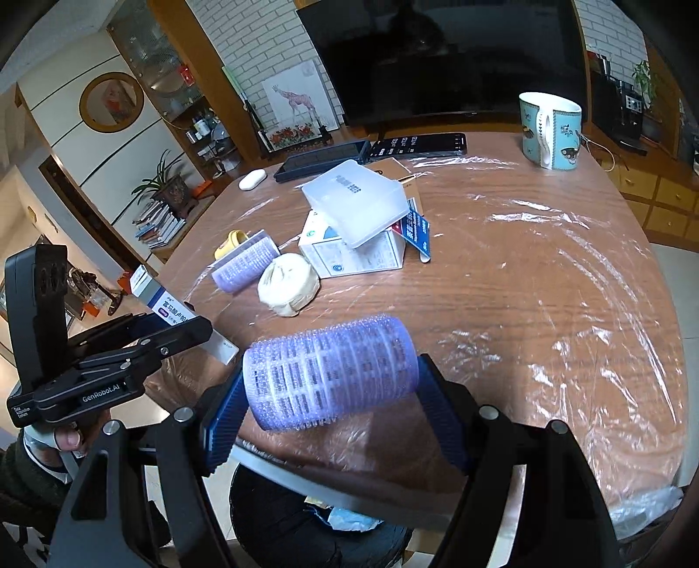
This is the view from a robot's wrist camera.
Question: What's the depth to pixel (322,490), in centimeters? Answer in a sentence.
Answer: It's 11.9 cm away.

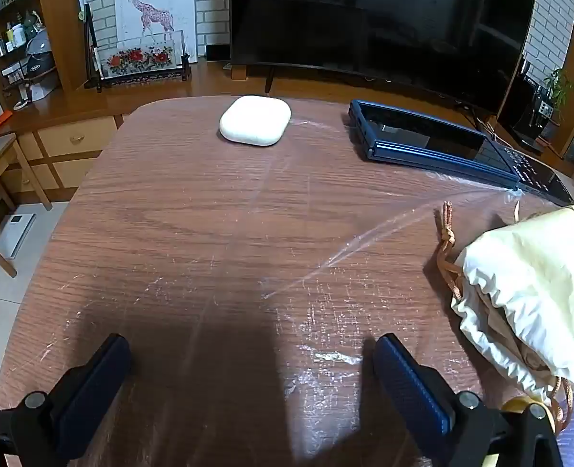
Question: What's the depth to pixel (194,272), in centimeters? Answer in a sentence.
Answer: It's 12.7 cm away.

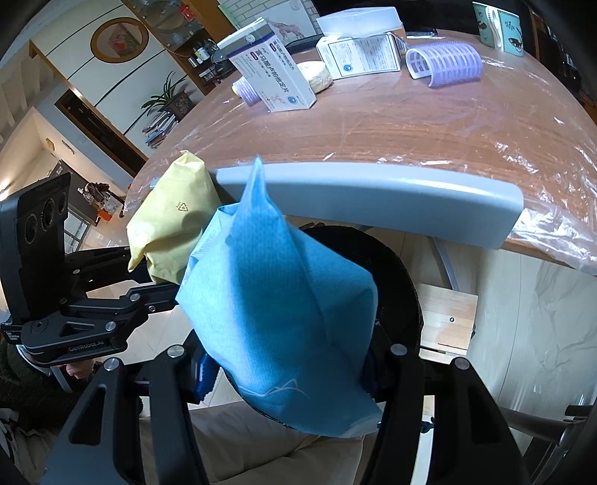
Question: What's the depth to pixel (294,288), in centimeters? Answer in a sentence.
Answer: It's 6.3 cm away.

